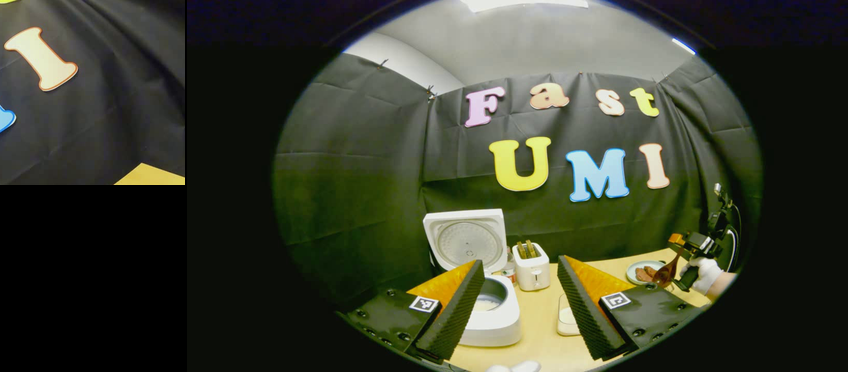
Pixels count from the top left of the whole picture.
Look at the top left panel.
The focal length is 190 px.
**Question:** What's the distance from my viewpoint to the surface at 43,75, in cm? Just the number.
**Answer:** 62.8

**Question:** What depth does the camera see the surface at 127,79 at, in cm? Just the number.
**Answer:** 70.5

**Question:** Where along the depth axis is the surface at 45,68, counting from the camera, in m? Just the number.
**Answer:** 0.639

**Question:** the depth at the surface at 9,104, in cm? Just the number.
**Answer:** 55.5

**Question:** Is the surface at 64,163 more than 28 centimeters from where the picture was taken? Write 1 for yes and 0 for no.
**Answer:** 1

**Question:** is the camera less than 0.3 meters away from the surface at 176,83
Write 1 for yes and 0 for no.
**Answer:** 0

